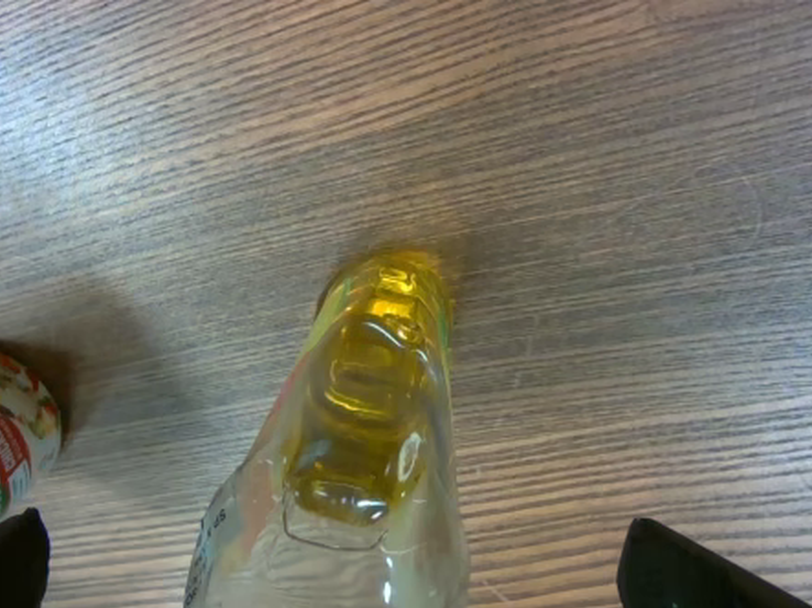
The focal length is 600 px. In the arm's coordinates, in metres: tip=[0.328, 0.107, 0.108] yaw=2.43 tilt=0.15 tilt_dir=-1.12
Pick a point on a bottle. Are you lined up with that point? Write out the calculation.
Bottle: at (329, 570)
Where the gripper would land: (331, 546)
Error right in the picture ≈ 0.001 m
Error up in the picture ≈ 0.005 m (measured in the arm's xy plane; from this camera angle, the point appears below the landing spot)
Picture right, in the arm's axes = (cos(yaw), sin(yaw)) = (cos(2.43), sin(2.43)) = (-0.757, 0.653)
Picture up, in the arm's axes = (-sin(yaw), cos(yaw)) = (-0.653, -0.757)
Move = error right * picture right + error up * picture up = 0.001 * (-0.757, 0.653) + 0.005 * (-0.653, -0.757) = (-0.004, -0.003) m
New position = tip + move = (0.328, 0.107) + (-0.004, -0.003) = (0.324, 0.104) m
Distance to move = sqrt((-0.004)^2 + (-0.003)^2) = 0.005 m
Lined up (within 0.02 m)? 0.005 < 0.02, so yes
